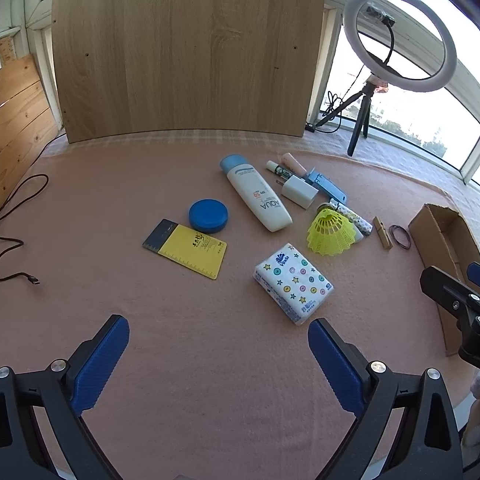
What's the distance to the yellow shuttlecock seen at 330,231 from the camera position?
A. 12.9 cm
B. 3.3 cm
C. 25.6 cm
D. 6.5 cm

C

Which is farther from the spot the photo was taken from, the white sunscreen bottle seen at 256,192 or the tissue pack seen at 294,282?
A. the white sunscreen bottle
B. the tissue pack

A

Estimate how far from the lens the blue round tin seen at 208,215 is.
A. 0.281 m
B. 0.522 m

A

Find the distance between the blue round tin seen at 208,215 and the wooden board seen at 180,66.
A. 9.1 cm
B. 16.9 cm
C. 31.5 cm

C

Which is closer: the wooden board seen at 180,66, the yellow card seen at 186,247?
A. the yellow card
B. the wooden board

A

